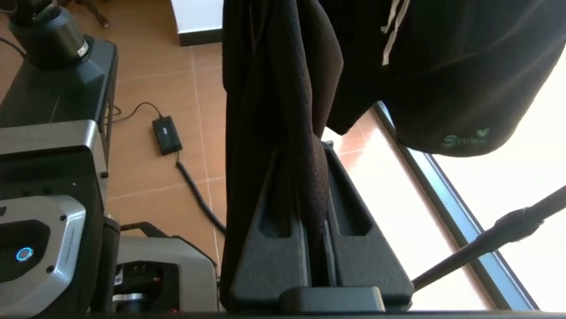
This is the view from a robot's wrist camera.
- depth gap the spot at pixel (221, 128) vs the spot at pixel (57, 260): 116cm
- distance to the spot at pixel (171, 251) minus distance to the spot at pixel (68, 46): 40cm
- more remote of the spot at pixel (219, 190) and the spot at pixel (122, 16): The spot at pixel (122, 16)
- distance camera to the spot at pixel (429, 190): 128cm
